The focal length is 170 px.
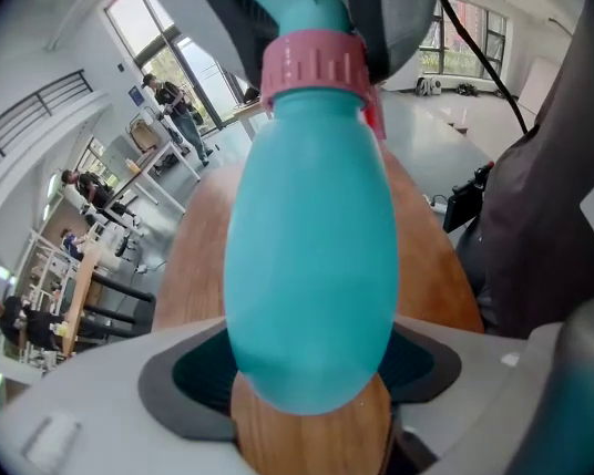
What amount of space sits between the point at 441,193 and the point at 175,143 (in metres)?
4.89

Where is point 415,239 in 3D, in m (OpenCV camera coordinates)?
(0.183, 0.004, 0.227)

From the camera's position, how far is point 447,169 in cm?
115.7

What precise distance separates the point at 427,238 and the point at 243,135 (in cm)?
338.7

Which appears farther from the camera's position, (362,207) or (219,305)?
(219,305)

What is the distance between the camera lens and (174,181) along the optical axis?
2.80 meters

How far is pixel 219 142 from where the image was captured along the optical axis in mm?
3020

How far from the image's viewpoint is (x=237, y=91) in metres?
2.79

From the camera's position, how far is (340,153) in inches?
2.03

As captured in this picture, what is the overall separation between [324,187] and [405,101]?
3619 mm

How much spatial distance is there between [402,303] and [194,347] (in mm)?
232

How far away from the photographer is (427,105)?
1.89m

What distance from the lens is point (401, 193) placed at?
276 mm

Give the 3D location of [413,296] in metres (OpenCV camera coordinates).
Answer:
(0.157, 0.081, 0.191)

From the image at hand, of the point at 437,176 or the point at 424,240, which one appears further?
the point at 437,176

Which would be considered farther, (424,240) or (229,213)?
(229,213)

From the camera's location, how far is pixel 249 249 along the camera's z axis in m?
0.06
